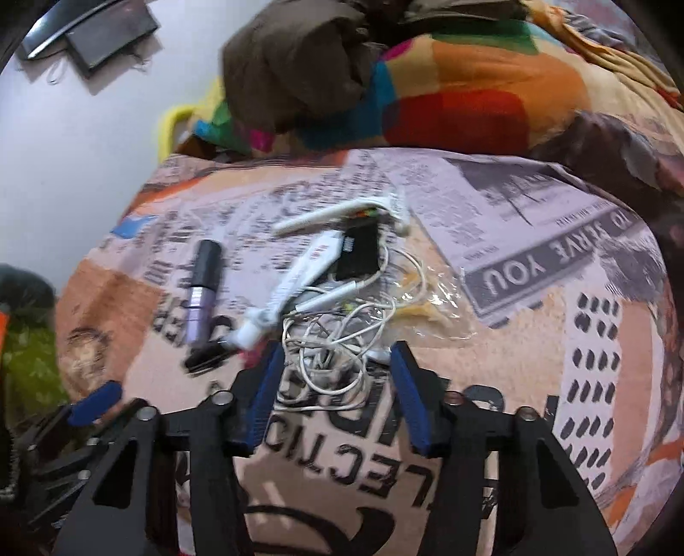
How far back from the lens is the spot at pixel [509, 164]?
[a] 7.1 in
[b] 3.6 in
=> [a] 7.1 in
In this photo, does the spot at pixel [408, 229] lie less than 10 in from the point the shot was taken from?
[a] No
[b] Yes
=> [b] Yes
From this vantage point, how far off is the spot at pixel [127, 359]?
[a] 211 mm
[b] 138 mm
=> [a] 211 mm
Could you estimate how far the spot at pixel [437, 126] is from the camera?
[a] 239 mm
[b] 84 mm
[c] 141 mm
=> [a] 239 mm
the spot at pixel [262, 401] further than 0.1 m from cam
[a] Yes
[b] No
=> [b] No
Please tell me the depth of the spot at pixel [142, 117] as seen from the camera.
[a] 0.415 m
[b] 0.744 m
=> [b] 0.744 m
